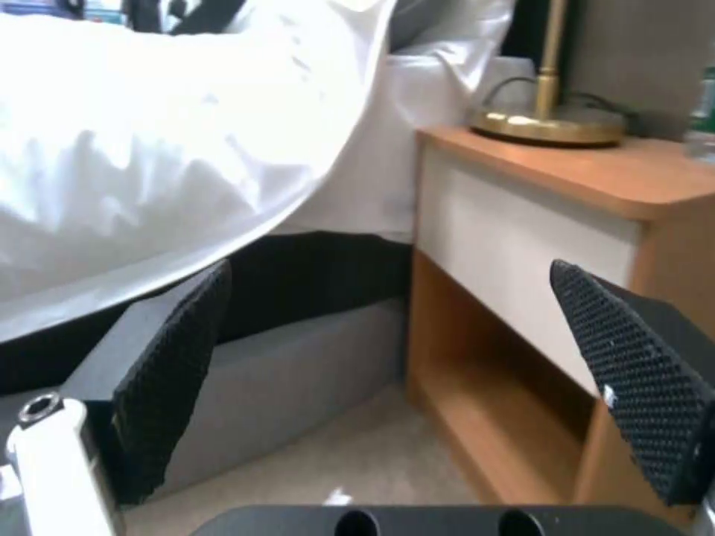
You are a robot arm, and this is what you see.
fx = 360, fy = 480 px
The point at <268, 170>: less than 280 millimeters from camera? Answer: no
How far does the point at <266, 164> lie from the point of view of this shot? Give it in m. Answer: approx. 0.477 meters
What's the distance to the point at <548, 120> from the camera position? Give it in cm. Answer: approx. 49.5 centimeters
